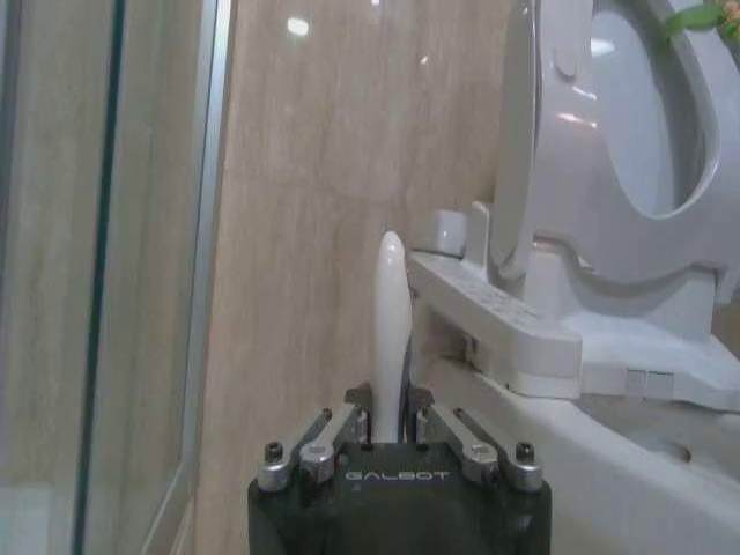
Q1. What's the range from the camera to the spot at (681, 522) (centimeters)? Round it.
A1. ~28 centimeters

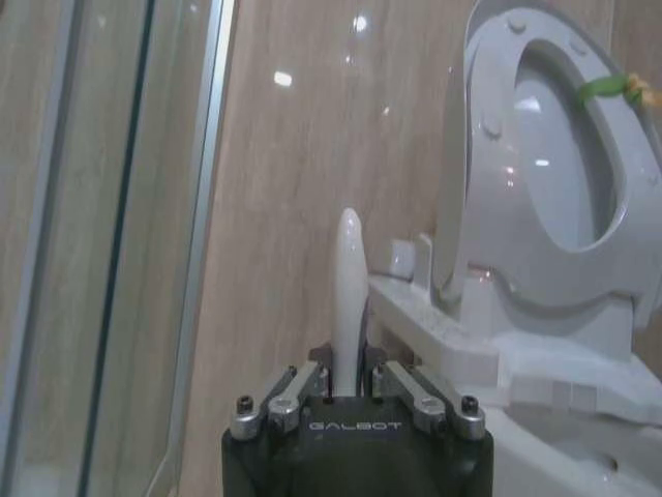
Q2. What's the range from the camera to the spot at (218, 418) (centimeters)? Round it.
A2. ~76 centimeters

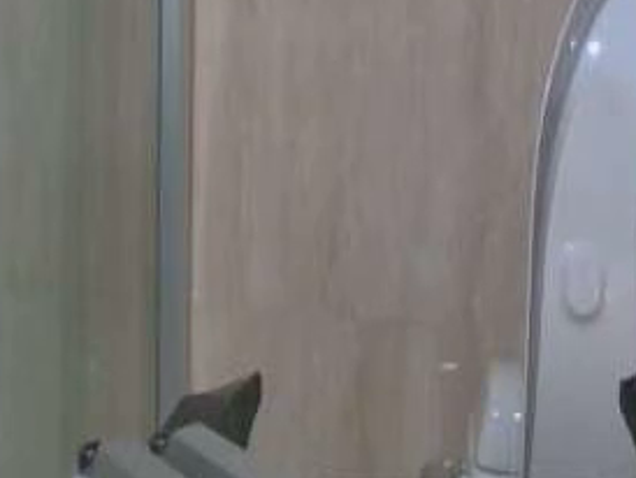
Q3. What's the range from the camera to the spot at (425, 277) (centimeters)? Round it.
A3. ~98 centimeters

